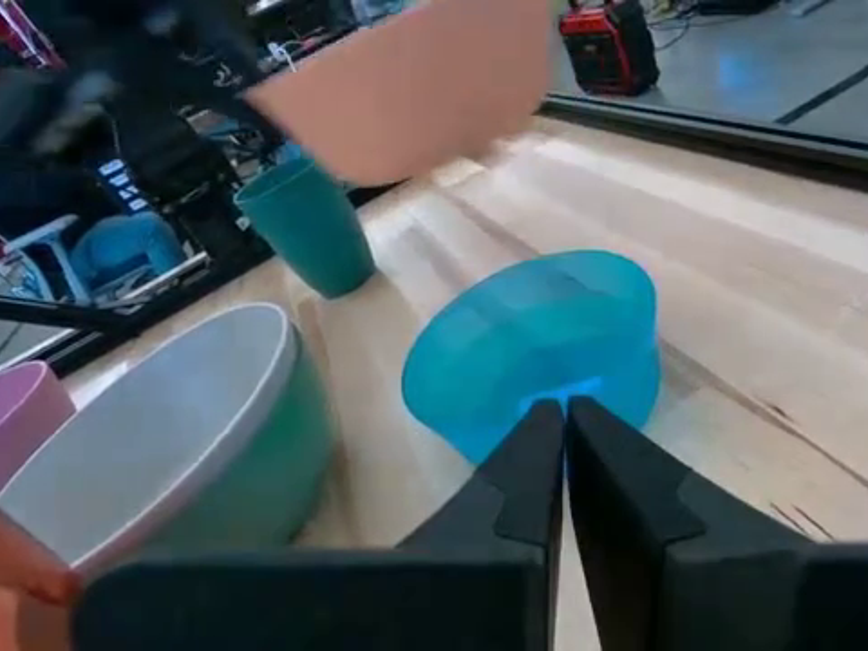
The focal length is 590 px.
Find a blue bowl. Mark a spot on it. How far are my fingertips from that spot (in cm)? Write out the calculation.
Where the fingertips would meet: at (573, 425), depth ≈ 10.9 cm
Blue bowl: at (547, 333), depth ≈ 31.2 cm
Ahead = object depth - fingertip depth = 31.2 - 10.9 = 20.3 cm
Right of the fingertips ≈ 0.6 cm
Down from the fingertips ≈ -1.4 cm
Total distance = √(ahead² + right² + down²) = √(20.3² + 0.6² + (-1.4)²) = 20.4 cm
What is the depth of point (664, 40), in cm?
286.5
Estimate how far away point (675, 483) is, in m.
0.069
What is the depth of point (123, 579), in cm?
3.4
